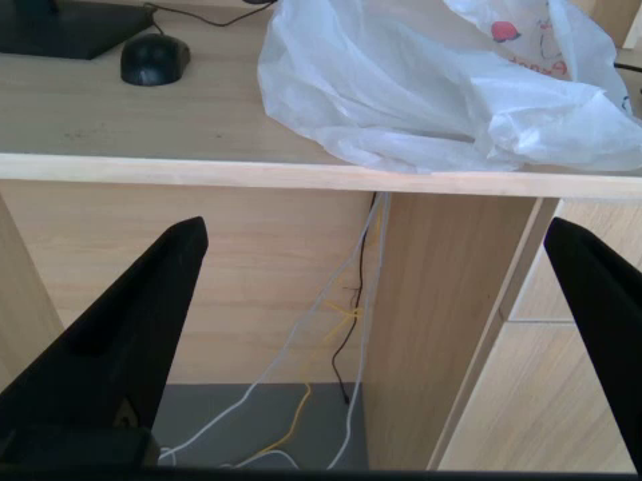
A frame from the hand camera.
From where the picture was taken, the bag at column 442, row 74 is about 9.0 inches away.
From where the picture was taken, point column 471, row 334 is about 18.1 inches away.
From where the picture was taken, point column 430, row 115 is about 10.5 inches away.
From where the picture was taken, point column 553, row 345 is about 16.5 inches away.
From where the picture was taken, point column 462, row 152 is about 10.9 inches away.
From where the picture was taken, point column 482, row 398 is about 18.6 inches away.
